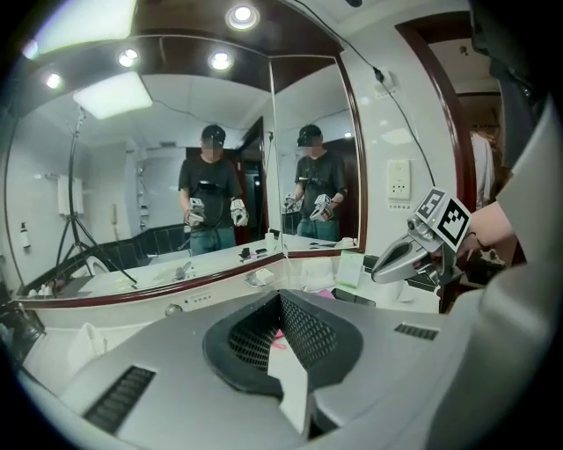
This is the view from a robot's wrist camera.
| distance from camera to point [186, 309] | 14 inches |
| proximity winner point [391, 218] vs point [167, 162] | Point [391, 218] |
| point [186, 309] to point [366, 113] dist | 41 inches |
